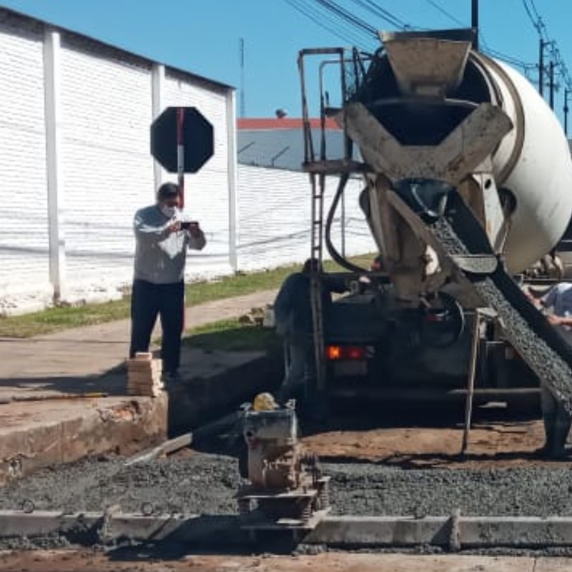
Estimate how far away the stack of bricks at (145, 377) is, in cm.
1096.9
